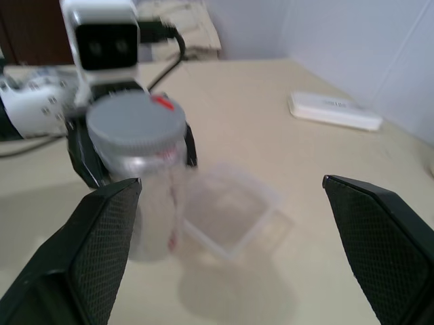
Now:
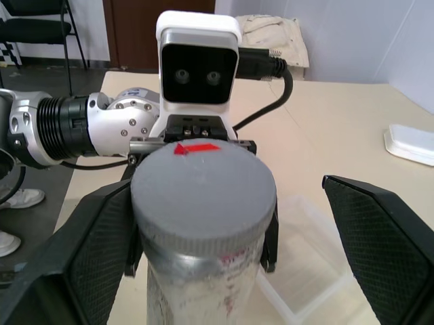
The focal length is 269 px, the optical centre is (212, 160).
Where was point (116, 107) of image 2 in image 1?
[30, 86]
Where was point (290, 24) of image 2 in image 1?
[198, 6]
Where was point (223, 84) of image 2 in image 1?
[130, 52]
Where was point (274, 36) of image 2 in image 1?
[184, 20]
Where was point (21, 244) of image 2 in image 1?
out of view
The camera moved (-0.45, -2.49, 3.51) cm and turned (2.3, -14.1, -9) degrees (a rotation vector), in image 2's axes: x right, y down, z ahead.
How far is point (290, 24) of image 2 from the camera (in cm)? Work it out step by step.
Match in image 1: (198, 6)
Lens distortion: small
With the camera's turn undone = (198, 6) rotated by (-2.3, 14.1, 9) degrees = (288, 21)
Parallax in y = 21 - 24 = -3 px, too small to triangulate
Depth by eye: about 115.0 cm
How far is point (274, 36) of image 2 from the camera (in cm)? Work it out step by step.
Match in image 1: (184, 20)
Lens distortion: small
With the camera's turn undone = (184, 20) rotated by (-2.3, 14.1, 9) degrees = (272, 34)
Parallax in x = 272 - 274 = -2 px, too small to triangulate
Depth by eye: about 109.7 cm
